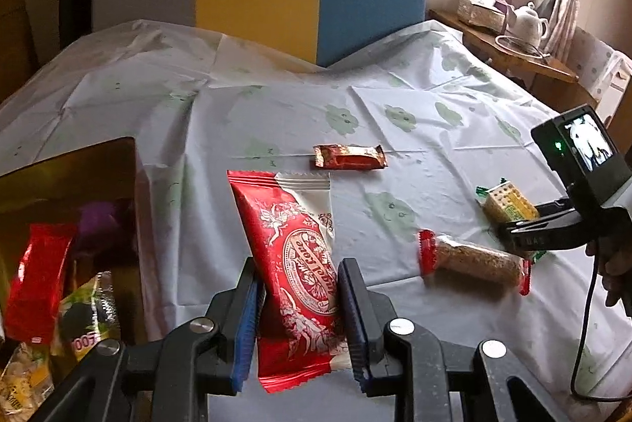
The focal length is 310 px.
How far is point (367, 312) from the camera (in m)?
0.084
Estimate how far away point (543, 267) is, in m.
0.253
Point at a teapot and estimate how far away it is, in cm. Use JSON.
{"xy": [529, 23], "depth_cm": 81.8}
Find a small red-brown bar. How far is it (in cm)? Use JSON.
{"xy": [348, 156], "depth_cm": 33.4}
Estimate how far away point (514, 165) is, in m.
0.382
